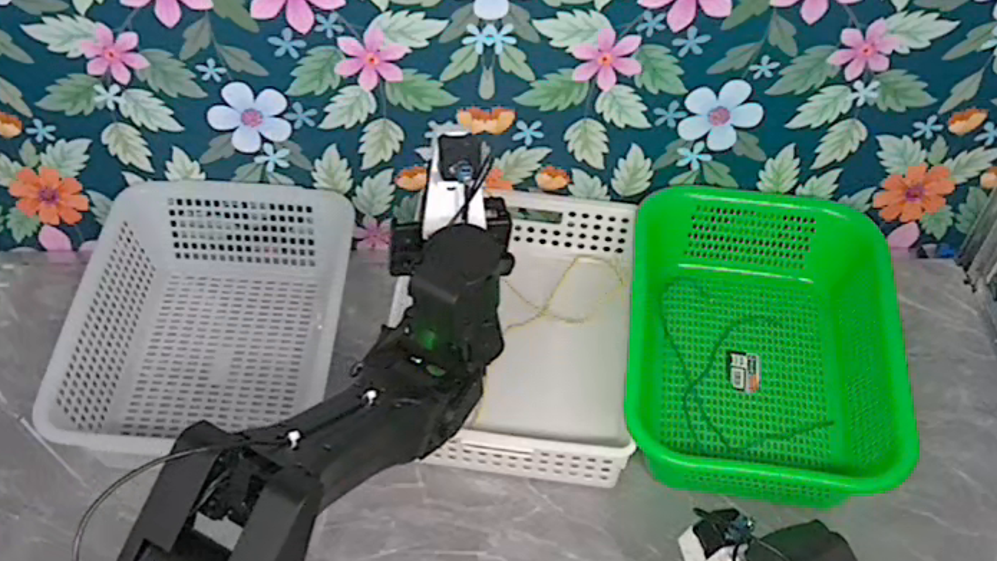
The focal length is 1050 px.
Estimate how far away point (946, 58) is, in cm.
105.8
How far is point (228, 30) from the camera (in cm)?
103.0
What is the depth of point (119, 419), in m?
1.068
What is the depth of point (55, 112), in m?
1.104
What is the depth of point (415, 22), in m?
1.030
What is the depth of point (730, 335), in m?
1.140
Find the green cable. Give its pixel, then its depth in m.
(693, 389), 1.094 m
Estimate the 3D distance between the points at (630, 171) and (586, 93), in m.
0.119
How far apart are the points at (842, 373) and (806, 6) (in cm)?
37.6
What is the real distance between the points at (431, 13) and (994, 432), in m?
0.711
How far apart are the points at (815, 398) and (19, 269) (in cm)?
90.4
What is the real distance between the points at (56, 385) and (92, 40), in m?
0.342
